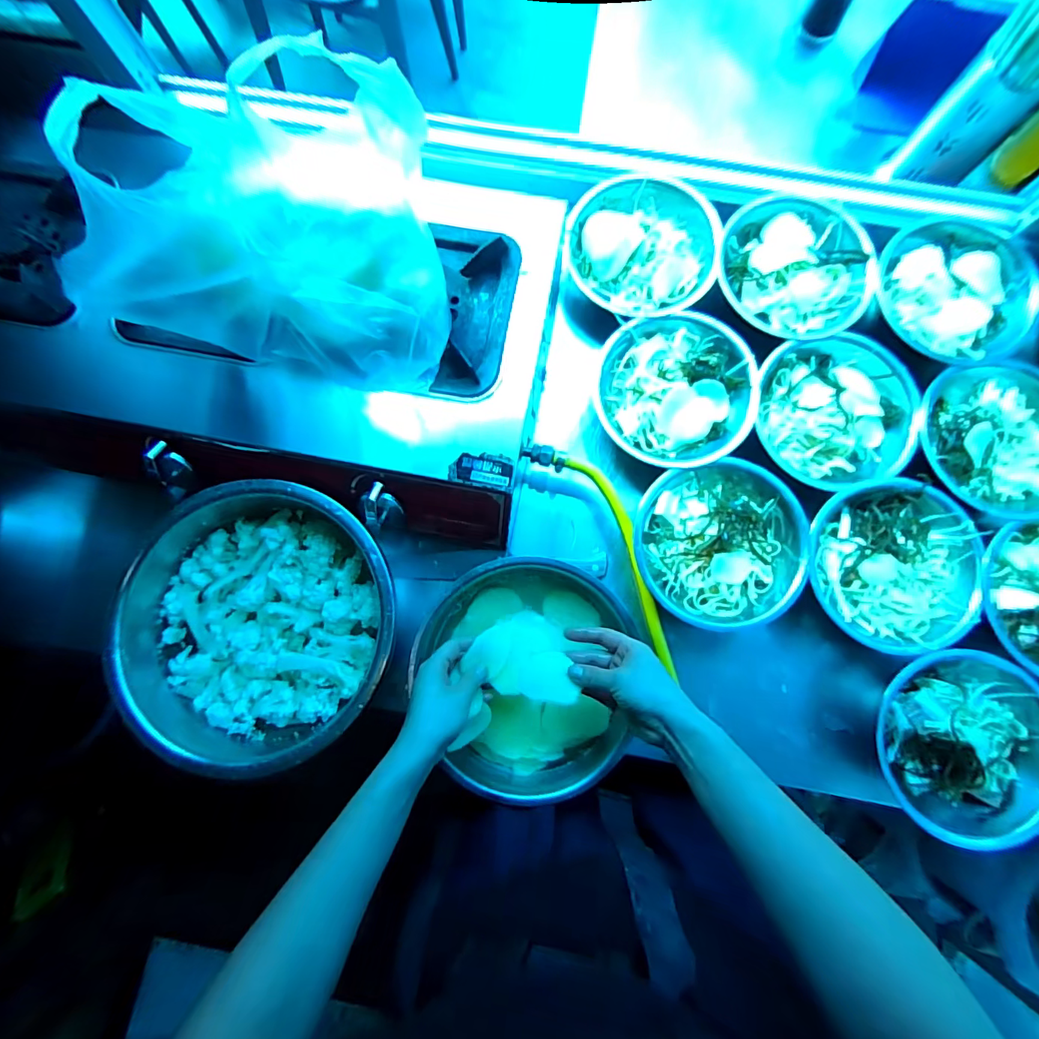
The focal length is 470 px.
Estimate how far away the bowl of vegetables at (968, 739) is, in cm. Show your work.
Endpoints: (958, 649), (958, 847)
True size ≈ 21.0 cm
Apparent size = 847 − 649 = 198 px
Depth = focal length × true size / apparent size = 470 × 21.0 / 198 = 49.8 cm
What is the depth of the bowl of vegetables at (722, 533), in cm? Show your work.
Endpoints: (634, 544), (808, 544)
True size ≈ 20.0 cm
Apparent size = 808 − 634 = 174 px
Depth = focal length × true size / apparent size = 470 × 20.0 / 174 = 54.0 cm
